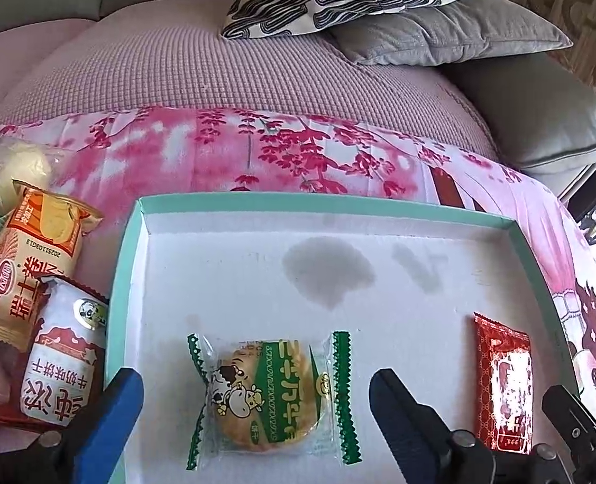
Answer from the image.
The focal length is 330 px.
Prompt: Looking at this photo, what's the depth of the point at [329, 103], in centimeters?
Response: 33 cm

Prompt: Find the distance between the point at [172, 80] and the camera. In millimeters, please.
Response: 306 mm

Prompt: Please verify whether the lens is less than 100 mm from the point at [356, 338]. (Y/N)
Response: N

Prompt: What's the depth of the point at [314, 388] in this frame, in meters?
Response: 0.13 m

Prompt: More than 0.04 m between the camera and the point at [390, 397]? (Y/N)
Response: Y

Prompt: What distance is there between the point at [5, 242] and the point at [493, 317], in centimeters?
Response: 31 cm

